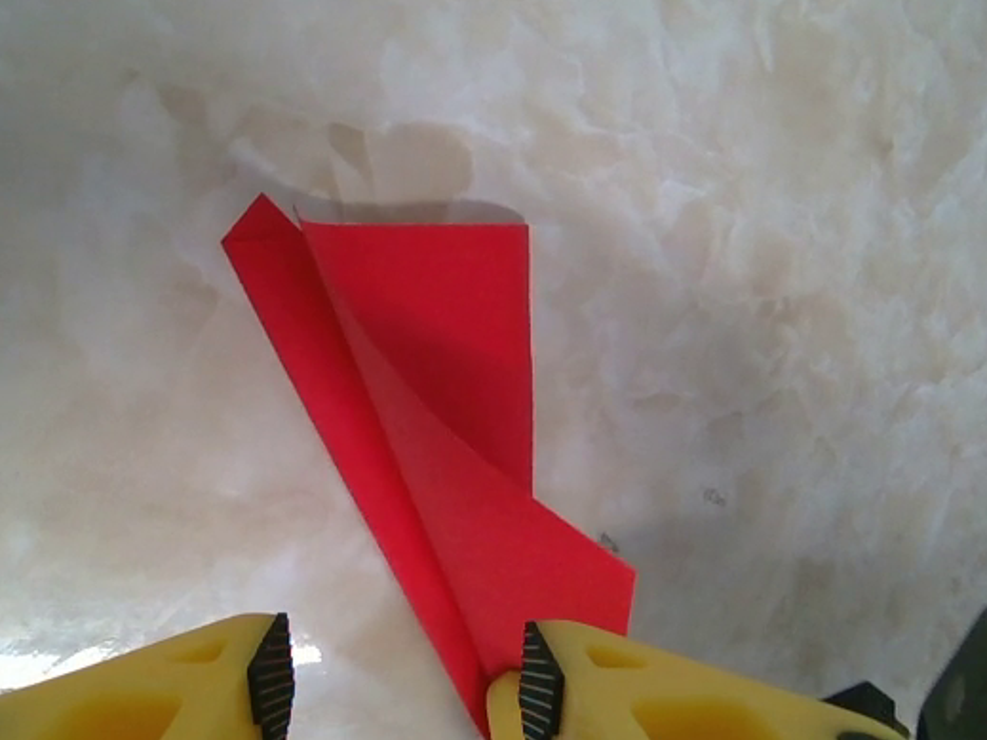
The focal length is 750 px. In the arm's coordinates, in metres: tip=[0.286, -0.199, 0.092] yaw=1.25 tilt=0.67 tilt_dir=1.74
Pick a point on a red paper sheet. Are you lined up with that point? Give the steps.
Red paper sheet: at (396, 326)
Spot straight below the gripper: (194, 493)
Offset right in the picture ≈ 0.049 m
Offset up in the picture ≈ 0.034 m
Picture right, in the arm's axes = (cos(yaw), sin(yaw)) = (cos(1.25), sin(1.25)) = (0.315, 0.949)
Picture up, in the arm's axes = (-sin(yaw), cos(yaw)) = (-0.949, 0.315)
Move = offset right * picture right + offset up * picture up = 0.049 * (0.315, 0.949) + 0.034 * (-0.949, 0.315) = (-0.017, 0.057) m
New position = tip + move = (0.286, -0.199) + (-0.017, 0.057) = (0.269, -0.142) m
Length of the move = sqrt((-0.017)^2 + 0.057^2) = 0.059 m
Lined up (within 0.02 m)? 0.059 >= 0.02, so no
